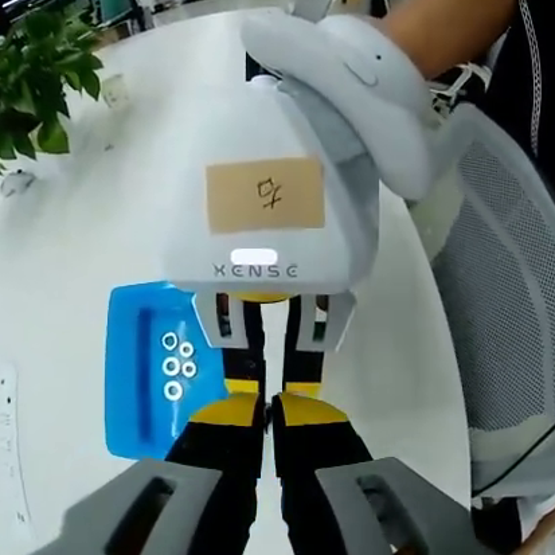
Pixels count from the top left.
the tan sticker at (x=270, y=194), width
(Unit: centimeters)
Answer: 1.5 centimeters.
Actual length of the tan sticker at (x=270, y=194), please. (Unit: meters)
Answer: 0.025 meters.
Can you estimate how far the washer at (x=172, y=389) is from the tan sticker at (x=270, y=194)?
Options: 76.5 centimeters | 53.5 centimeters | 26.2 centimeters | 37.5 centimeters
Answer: 26.2 centimeters
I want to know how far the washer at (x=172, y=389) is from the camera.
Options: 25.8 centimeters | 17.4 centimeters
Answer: 25.8 centimeters
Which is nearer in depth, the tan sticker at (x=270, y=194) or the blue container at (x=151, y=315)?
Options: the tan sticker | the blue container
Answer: the tan sticker
